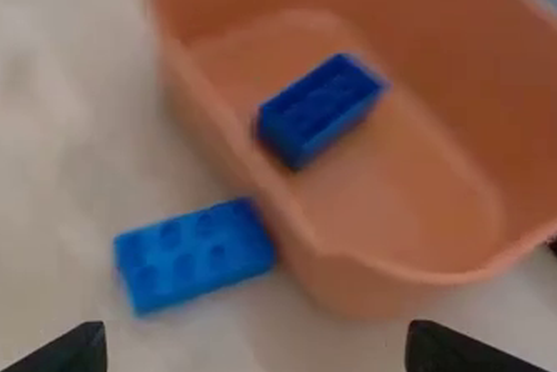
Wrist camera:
| the orange bin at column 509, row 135 vert. offset from the tool axis, wrist cam (centimeters) | up 1.7 |
| side shift to align with the orange bin (centimeters) | right 13.5 |
| the blue block at column 187, row 256 left/right of gripper | left |
